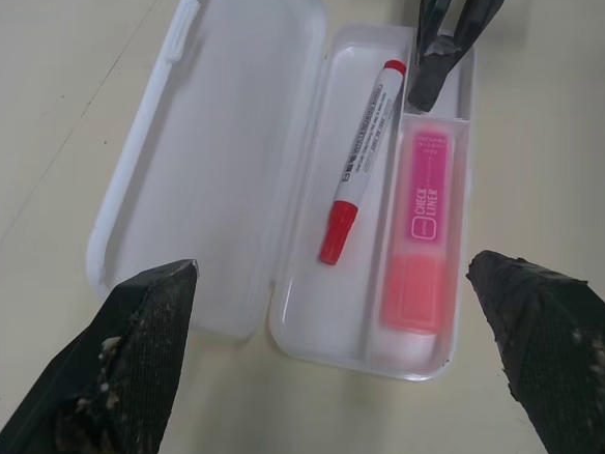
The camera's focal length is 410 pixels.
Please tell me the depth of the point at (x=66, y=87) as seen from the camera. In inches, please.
I'd say 10.3 in.
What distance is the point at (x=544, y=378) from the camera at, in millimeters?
73 mm or so.
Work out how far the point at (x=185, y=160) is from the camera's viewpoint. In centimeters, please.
Depth: 15.8 cm.
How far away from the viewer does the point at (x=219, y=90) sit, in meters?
It's 0.174 m away.
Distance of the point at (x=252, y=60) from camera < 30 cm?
Yes.
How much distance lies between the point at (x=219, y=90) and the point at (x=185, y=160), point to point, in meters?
It comes to 0.037 m.
